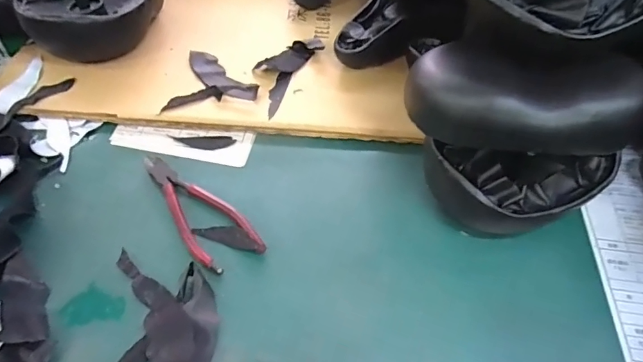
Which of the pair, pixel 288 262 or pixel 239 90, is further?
pixel 239 90

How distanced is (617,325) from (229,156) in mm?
390

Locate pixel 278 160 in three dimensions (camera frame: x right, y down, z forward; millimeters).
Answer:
(-46, -22, 457)

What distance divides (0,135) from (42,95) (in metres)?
0.064

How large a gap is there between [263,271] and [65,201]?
209mm

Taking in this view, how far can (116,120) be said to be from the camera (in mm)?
468

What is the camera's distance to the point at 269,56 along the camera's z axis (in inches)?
22.11

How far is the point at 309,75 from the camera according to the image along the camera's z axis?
1.742 ft

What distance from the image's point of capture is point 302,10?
0.621m

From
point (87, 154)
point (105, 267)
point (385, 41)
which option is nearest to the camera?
point (105, 267)

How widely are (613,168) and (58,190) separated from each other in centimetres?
53.3

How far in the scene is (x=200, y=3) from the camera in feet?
1.984

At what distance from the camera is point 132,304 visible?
0.360 meters

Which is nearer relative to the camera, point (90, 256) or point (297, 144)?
point (90, 256)

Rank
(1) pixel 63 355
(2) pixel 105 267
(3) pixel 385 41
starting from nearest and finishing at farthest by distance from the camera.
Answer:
(1) pixel 63 355 → (2) pixel 105 267 → (3) pixel 385 41

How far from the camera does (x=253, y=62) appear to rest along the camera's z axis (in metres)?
0.547

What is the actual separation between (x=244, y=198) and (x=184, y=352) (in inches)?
5.93

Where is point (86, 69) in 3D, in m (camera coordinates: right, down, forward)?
(-0.288, -0.137, 0.529)

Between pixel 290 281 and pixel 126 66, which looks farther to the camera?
pixel 126 66

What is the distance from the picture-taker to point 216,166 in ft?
1.468

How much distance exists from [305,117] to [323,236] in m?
0.148

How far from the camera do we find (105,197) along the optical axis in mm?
420

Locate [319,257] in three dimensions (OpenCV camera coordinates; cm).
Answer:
(-0.2, 7.1, 40.1)
